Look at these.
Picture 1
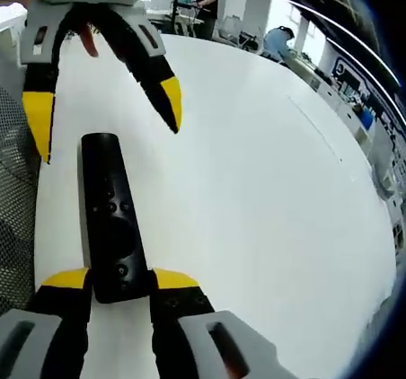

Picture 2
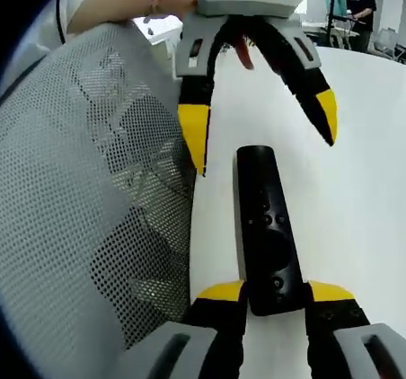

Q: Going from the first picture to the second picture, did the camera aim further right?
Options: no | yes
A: no
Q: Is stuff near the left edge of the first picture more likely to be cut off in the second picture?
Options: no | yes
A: no
